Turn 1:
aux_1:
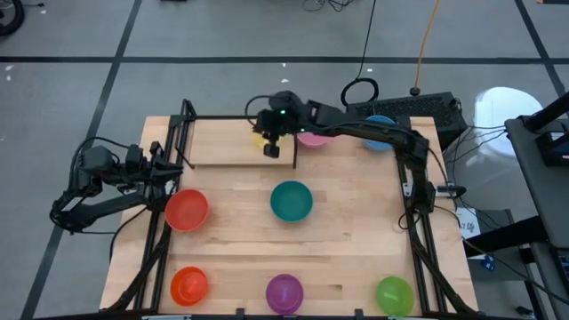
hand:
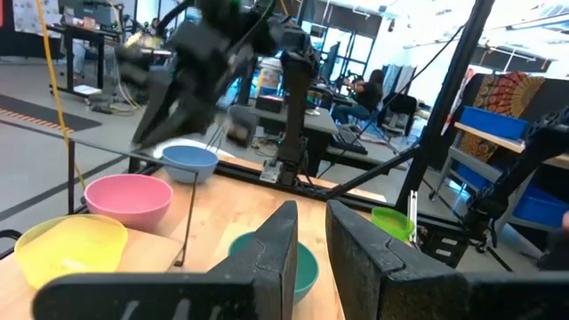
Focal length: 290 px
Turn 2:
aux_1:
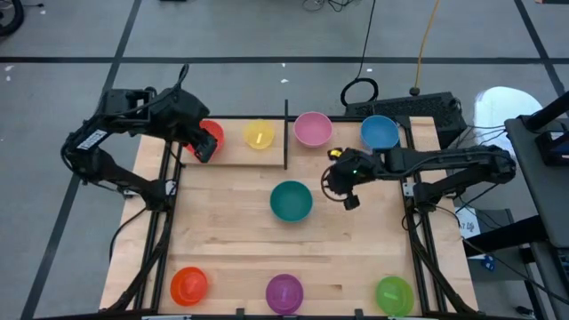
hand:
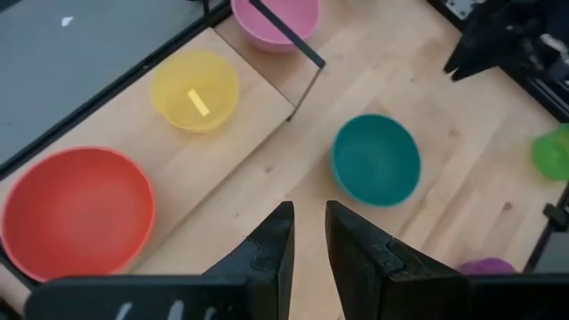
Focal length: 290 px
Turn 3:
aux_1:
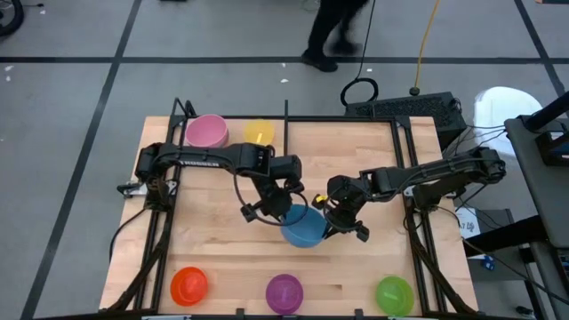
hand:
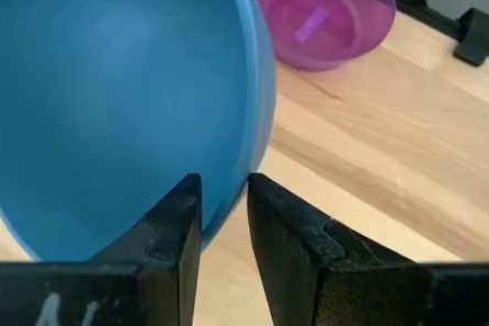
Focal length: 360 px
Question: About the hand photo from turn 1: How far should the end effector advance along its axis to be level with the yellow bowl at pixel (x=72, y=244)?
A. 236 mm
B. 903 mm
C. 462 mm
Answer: A

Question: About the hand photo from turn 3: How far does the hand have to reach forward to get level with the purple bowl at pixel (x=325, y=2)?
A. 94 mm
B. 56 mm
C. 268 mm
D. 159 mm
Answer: C

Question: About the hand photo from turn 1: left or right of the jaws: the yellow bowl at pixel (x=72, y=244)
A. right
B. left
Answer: B

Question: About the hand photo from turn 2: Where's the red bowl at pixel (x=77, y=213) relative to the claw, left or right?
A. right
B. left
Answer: B

